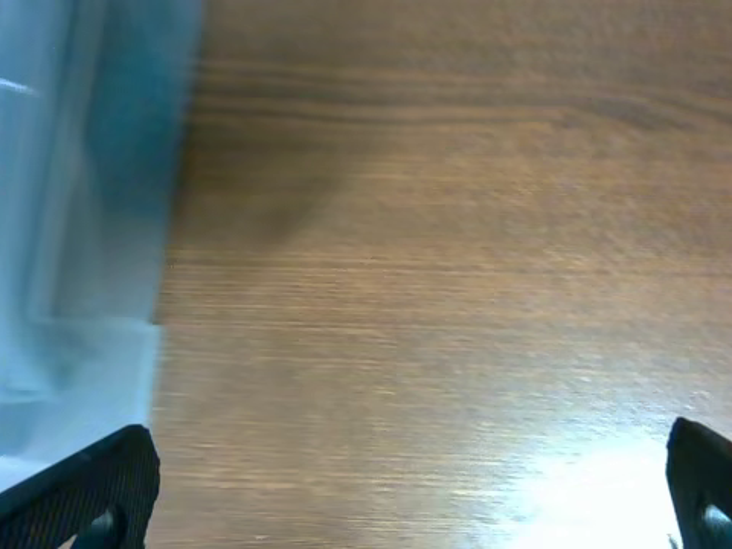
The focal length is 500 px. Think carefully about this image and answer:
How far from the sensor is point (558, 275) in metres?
0.241

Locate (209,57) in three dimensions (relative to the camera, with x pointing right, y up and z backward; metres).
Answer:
(-0.079, 0.110, -0.254)

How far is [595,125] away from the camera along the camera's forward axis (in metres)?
0.244

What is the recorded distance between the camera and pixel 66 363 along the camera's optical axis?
0.186 meters

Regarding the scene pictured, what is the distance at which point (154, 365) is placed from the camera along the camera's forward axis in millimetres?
246

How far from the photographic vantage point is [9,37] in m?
0.150

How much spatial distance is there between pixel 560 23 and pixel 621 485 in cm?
23.4

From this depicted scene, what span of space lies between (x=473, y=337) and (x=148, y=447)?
0.172 m

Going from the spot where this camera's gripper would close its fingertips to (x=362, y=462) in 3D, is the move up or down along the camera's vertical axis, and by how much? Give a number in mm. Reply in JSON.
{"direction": "down", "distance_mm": 56}

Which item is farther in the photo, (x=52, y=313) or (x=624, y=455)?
(x=624, y=455)

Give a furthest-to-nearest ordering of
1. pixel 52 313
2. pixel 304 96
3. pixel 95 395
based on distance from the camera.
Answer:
pixel 304 96, pixel 95 395, pixel 52 313

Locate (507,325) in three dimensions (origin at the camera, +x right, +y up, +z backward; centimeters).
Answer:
(7.0, -2.5, -24.0)

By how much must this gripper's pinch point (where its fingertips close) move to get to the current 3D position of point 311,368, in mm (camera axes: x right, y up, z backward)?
(-31, -11, -148)

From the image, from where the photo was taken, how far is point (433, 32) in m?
0.250

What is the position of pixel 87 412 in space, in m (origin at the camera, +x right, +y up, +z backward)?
(-0.122, -0.061, -0.223)

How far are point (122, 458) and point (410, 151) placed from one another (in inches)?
7.73

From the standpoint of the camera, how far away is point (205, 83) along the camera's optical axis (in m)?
0.253

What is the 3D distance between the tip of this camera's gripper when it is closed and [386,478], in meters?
0.157

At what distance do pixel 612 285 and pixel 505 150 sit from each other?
86 millimetres

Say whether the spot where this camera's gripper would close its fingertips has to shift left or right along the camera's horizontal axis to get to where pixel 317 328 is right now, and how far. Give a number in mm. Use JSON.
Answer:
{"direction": "left", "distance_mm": 28}

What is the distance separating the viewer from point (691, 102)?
24.3 centimetres

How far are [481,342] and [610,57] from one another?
16.1 centimetres

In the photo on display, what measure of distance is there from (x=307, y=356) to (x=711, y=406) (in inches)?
7.91

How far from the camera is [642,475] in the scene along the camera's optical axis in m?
0.234

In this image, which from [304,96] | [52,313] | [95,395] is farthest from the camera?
[304,96]
